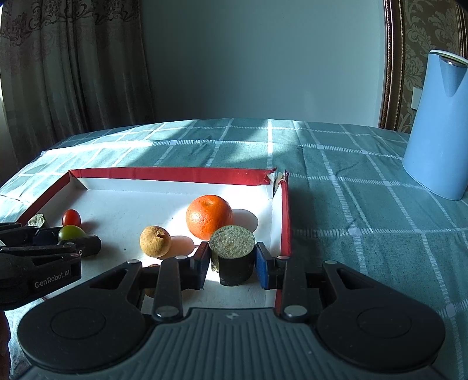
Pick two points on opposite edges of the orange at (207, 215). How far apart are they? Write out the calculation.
Physical size ≈ 4.2 cm
Edges: (188, 229), (227, 202)
Size in pixels = √((227 - 188)² + (229 - 202)²) = 47 px
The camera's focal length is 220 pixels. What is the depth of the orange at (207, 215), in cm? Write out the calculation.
Depth = focal length × physical size / size in pixels = 220 × 4.2 / 47 = 19.7 cm
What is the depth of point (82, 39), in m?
0.619
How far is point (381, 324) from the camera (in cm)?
4.3
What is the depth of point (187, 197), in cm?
25.5
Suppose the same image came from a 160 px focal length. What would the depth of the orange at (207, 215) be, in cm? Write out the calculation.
Depth = focal length × physical size / size in pixels = 160 × 4.2 / 47 = 14.3 cm
